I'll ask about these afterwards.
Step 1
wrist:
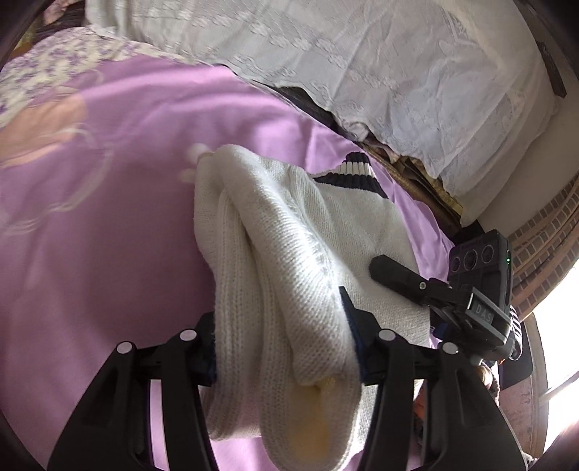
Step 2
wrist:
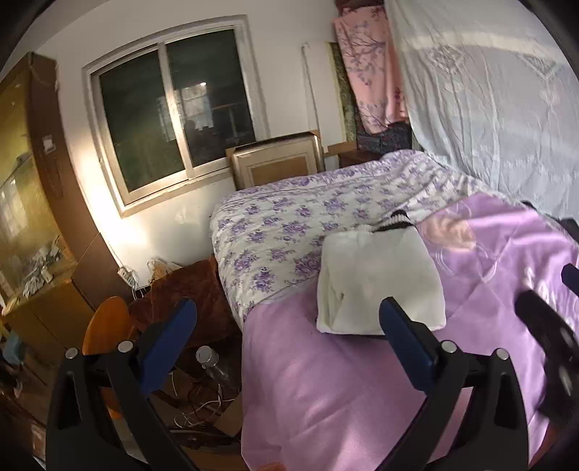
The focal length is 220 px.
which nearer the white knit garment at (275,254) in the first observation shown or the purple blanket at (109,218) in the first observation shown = white knit garment
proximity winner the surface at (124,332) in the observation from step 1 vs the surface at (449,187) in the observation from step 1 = surface at (124,332) in the observation from step 1
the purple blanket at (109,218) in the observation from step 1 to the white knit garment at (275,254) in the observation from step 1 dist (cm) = 15.9
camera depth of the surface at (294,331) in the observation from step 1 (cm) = 8.0
